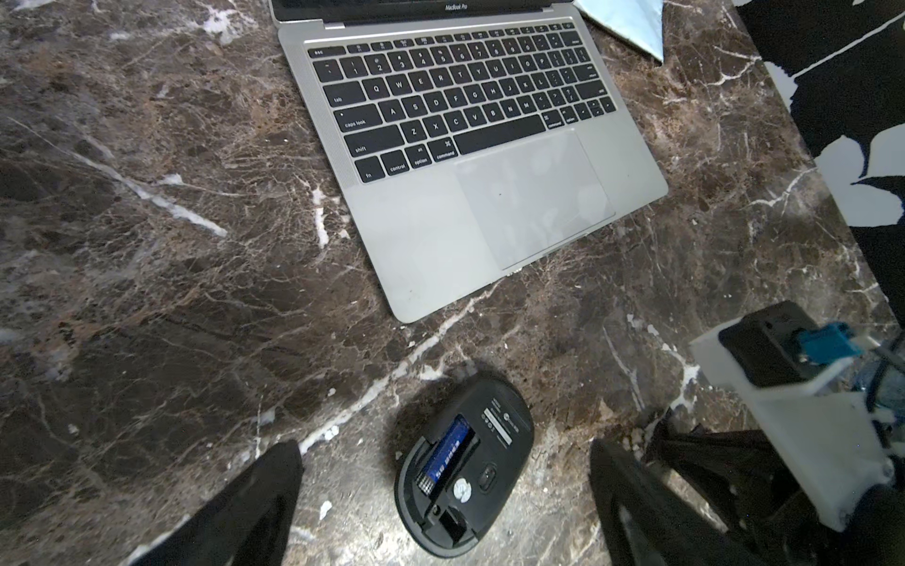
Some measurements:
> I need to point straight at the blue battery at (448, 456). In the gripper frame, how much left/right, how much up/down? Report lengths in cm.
0.2cm right and 7.6cm down
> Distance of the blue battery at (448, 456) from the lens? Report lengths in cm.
17.6cm
